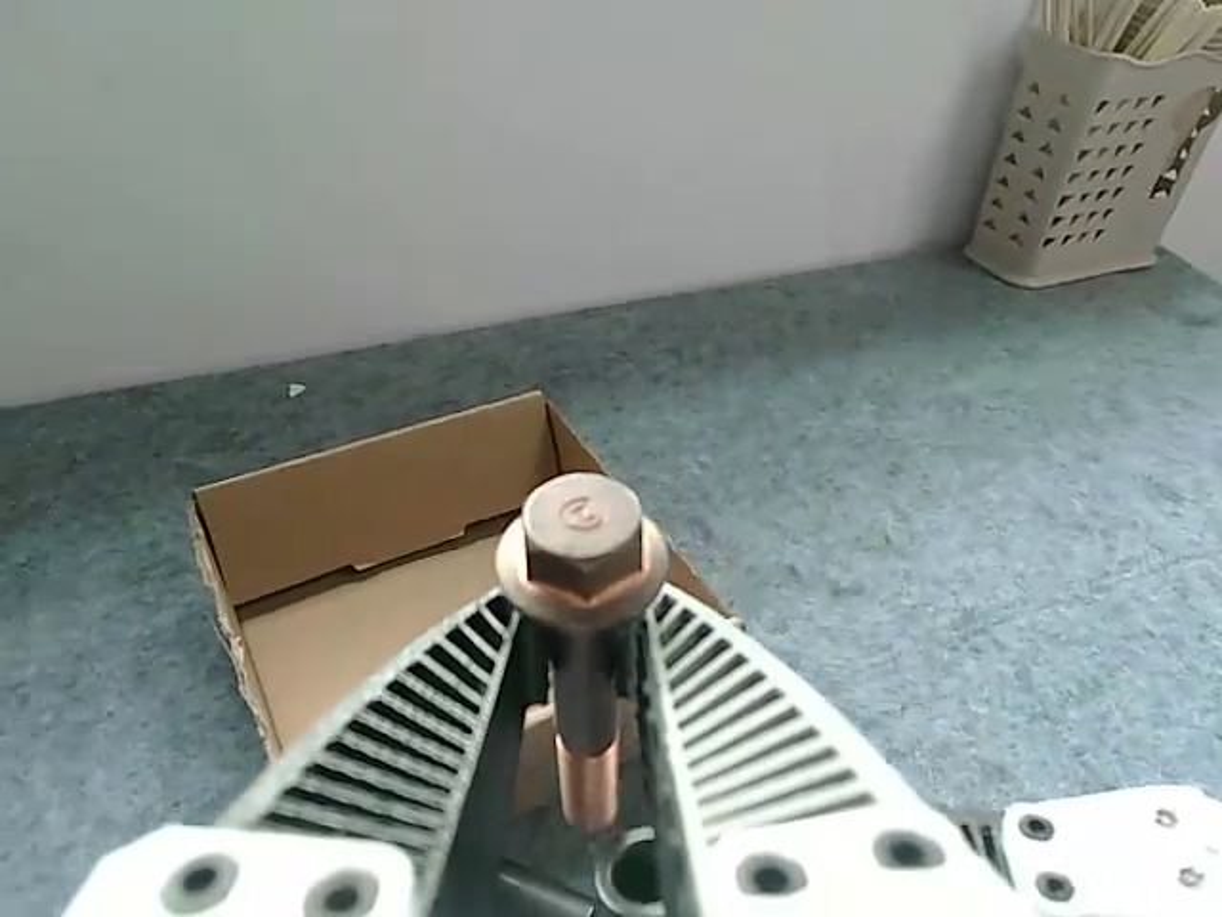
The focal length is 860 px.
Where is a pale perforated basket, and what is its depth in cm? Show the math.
Location: (1104, 161)
Edge pixels: (1065, 282), (1128, 57)
Apparent span = sqrt((1128 - 1065)^2 + (282 - 57)^2) = 234 px
Actual span: about 15.7 cm
Distance = focal length * actual span / apparent span = 860 * 15.7 / 234 = 57.7 cm
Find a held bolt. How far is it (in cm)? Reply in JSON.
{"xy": [583, 547], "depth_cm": 11.0}
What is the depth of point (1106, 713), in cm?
33.6
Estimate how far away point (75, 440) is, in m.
0.425
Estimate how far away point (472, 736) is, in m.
0.097
